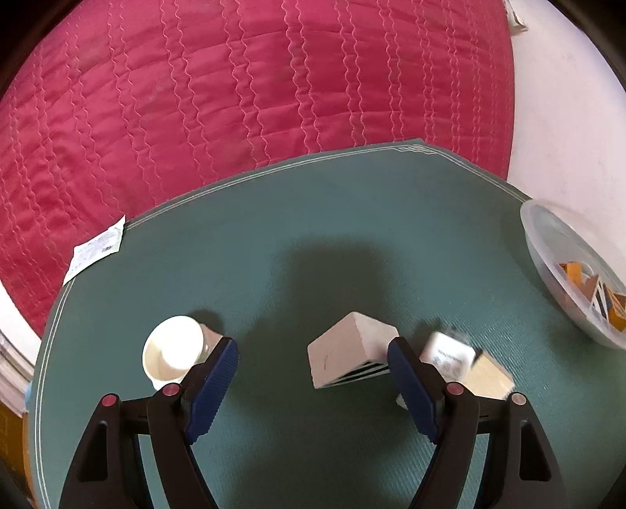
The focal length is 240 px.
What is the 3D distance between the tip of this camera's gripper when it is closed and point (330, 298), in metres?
0.047

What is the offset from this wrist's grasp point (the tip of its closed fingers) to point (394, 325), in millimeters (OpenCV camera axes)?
(53, -1, 20)

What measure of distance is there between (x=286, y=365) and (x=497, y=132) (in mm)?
857

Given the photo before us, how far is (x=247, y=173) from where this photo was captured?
1.245ft

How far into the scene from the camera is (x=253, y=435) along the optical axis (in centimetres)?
10.8

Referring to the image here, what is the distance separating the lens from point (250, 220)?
26.4 centimetres

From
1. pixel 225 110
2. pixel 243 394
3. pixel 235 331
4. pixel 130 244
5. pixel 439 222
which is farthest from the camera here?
pixel 225 110

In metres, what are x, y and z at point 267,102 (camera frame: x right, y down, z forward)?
(-0.079, -0.291, 0.329)

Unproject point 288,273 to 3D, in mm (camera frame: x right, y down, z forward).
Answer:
(-21, -1, 196)

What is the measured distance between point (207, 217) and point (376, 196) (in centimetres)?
21.5

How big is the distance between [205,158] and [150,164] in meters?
0.102

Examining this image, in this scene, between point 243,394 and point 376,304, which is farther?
point 376,304

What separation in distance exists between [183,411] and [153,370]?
80 millimetres

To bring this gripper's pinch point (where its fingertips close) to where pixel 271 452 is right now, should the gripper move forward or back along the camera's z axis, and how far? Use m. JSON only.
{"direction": "back", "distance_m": 0.029}

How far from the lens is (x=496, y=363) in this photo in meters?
0.101

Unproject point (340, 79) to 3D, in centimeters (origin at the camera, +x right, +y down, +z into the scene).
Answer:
(4.8, -35.7, 33.4)

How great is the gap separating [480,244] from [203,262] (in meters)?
0.275

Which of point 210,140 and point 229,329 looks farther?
point 210,140

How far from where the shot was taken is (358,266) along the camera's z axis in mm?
194

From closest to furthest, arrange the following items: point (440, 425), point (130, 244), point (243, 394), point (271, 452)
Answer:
point (440, 425) < point (271, 452) < point (243, 394) < point (130, 244)

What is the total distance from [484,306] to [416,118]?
473 mm

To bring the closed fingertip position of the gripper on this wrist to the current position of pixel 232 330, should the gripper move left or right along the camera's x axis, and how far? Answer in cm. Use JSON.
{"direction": "left", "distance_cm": 5.8}

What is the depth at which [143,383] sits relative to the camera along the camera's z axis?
13.0 centimetres

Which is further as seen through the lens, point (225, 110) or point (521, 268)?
point (225, 110)

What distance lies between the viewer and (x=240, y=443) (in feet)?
0.343

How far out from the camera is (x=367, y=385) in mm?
125

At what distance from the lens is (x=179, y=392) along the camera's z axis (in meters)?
0.067
